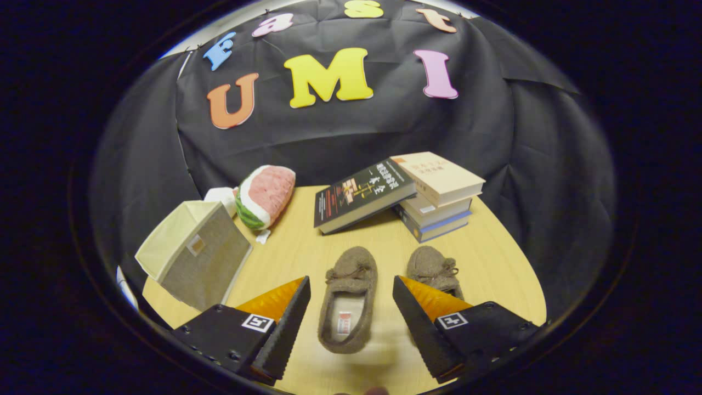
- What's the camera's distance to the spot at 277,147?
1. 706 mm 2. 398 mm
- 1
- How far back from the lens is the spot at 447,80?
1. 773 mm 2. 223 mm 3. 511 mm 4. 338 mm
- 3
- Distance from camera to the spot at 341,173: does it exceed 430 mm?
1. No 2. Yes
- 2
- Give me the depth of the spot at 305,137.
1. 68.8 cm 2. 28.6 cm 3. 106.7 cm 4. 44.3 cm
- 1
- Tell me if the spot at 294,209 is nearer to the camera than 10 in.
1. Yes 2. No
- 2
